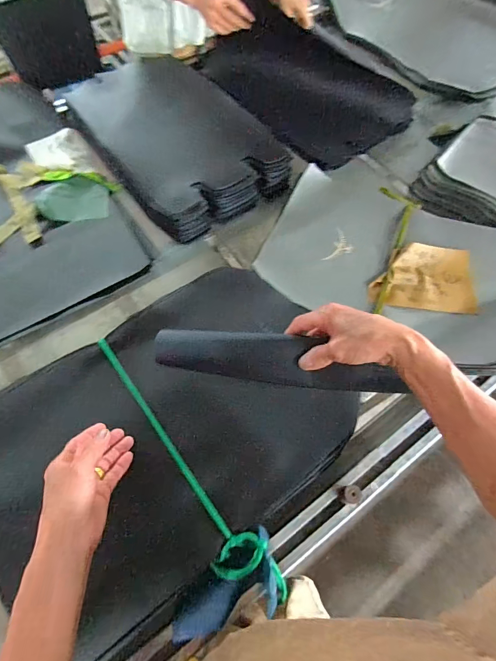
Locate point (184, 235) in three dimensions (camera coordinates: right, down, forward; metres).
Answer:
(-0.125, -0.187, 0.698)

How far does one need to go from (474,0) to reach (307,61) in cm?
68.1

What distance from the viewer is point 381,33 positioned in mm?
1079

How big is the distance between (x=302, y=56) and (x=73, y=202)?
68.4 centimetres

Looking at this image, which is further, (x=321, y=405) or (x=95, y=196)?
(x=95, y=196)

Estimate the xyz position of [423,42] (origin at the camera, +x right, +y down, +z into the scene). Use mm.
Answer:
(530, -873, 1112)

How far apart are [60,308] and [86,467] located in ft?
1.309

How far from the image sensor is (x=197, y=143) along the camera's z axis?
0.721 m

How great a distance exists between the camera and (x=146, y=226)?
2.382 ft

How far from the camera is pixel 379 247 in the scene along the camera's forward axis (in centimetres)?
68.9

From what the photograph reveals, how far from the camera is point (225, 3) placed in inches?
28.42

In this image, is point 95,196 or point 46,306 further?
point 95,196

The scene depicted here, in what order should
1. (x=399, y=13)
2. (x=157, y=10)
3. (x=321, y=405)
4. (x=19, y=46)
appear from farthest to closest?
(x=19, y=46), (x=399, y=13), (x=157, y=10), (x=321, y=405)

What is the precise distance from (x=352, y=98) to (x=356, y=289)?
1.801 ft

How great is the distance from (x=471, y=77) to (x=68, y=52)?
1.451m

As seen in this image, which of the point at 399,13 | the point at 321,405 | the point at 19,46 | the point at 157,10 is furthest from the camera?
the point at 19,46

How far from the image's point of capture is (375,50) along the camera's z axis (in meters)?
1.064

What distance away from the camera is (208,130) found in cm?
72.8

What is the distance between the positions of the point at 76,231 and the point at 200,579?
0.643 metres

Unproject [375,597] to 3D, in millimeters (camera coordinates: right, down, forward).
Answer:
(370, 777, 1054)

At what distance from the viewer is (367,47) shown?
3.446ft

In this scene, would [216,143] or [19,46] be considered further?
[19,46]

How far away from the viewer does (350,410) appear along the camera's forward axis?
0.483m
